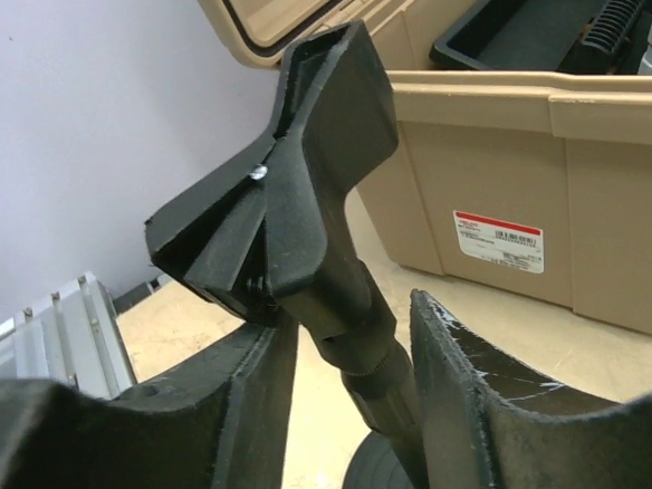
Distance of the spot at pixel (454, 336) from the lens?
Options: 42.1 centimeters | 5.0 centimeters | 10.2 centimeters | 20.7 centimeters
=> 10.2 centimeters
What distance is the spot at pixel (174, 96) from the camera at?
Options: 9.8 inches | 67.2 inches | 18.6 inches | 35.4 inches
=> 18.6 inches
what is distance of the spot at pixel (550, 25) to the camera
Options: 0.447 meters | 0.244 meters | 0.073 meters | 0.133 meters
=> 0.447 meters
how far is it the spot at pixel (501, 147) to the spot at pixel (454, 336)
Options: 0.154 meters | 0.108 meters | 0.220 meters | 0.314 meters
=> 0.154 meters
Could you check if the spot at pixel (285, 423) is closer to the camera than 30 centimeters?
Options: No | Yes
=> Yes
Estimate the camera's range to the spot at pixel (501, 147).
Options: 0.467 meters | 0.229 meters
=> 0.229 meters
